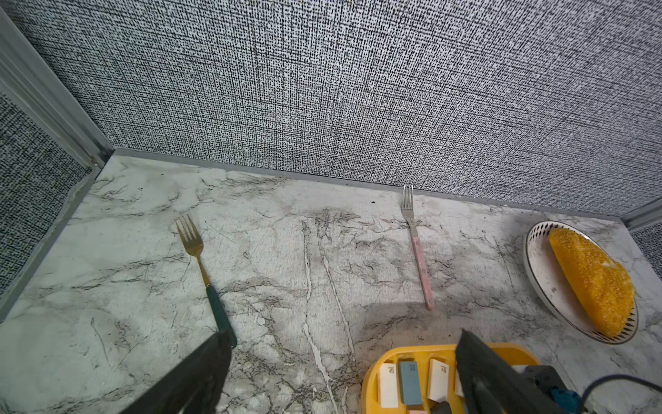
The spot at pixel (x=181, y=204) is how far from the pink-handled fork @ (x=421, y=265)? Give it in cm. Roughly is fine.
Answer: About 40 cm
How far does the camera sit from the pink-handled fork @ (x=421, y=265)? Give it in cm. Roughly is fine.
Answer: About 39 cm
quick check: the green-handled fork @ (x=214, y=304) or the spot at pixel (x=542, y=124) closer to cam?
Answer: The green-handled fork @ (x=214, y=304)
Judge whether the spot at pixel (x=181, y=204) lies more than 50 cm away from the camera. Reply YES or NO.
Answer: NO
How far into the scene is the spot at pixel (x=318, y=92), counting from the camera? Give it in cm. Roughly is fine.
Answer: About 35 cm
Is the spot at pixel (x=360, y=275) less than 20 cm out from the lens? Reply YES or NO.
Answer: NO
Give the depth of the spot at pixel (x=118, y=352) relative to the camera. Give it in cm. Roughly is fine.
Answer: About 27 cm
What's farther from the viewpoint: the spot at pixel (x=89, y=159) or the spot at pixel (x=317, y=32)?
Answer: The spot at pixel (x=89, y=159)
